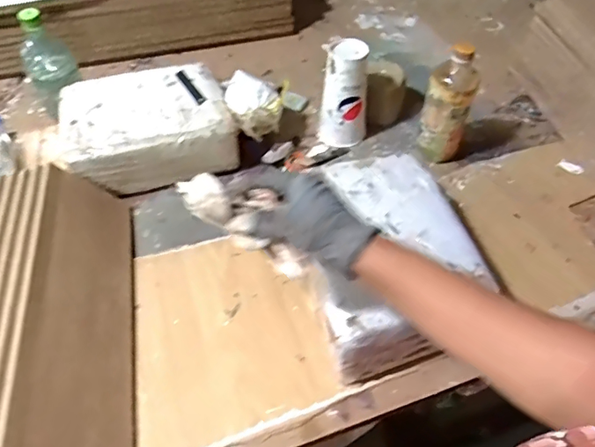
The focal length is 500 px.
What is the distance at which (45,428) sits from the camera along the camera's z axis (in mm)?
472

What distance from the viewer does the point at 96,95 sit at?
83.4 cm

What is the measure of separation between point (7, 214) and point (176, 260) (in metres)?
0.227

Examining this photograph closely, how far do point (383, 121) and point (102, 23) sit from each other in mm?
612

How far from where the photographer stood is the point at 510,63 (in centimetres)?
105.4

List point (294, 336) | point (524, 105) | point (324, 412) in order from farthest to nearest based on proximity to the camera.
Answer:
point (524, 105) → point (294, 336) → point (324, 412)

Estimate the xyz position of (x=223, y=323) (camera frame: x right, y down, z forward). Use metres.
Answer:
(-0.097, 0.131, 0.656)

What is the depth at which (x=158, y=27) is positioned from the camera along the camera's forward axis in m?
1.061

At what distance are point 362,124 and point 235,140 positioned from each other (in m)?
0.235

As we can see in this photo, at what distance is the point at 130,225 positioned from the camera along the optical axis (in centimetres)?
78.2

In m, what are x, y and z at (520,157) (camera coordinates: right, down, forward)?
(0.394, -0.116, 0.887)

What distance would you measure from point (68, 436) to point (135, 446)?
7.9 cm

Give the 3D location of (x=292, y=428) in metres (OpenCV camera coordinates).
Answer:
(-0.005, 0.226, 0.552)

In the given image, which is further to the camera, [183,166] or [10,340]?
[183,166]

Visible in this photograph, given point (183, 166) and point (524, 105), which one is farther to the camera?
point (524, 105)

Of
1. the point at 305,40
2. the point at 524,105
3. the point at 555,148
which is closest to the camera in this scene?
the point at 555,148

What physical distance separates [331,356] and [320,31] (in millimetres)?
824

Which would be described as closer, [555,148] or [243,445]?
[243,445]

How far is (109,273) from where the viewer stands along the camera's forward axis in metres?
0.679

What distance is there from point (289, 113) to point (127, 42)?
0.406m

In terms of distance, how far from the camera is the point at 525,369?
0.375m

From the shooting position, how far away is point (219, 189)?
45.9 centimetres

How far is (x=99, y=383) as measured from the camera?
0.554 meters
